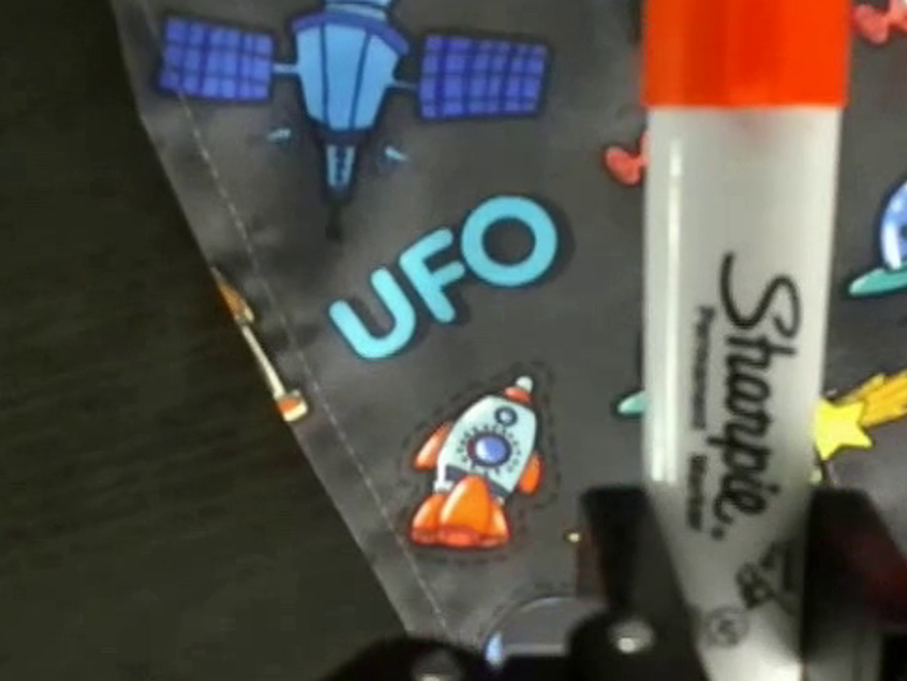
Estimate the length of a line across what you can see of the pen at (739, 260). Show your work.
True span ≈ 2.1 cm
Edges: (644, 254), (830, 267)
Span in pixels = √((830 - 644)² + (267 - 254)²) = 186 px
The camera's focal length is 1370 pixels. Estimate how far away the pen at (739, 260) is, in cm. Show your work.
Depth = focal length · true span / span in pixels = 1370 · 2.1 / 186 = 15.5 cm
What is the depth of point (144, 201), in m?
0.260
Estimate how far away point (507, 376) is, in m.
0.277
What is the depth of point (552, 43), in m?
0.243
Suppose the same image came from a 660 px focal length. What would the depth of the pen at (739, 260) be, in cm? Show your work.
Depth = focal length · true span / span in pixels = 660 · 2.1 / 186 = 7.5 cm
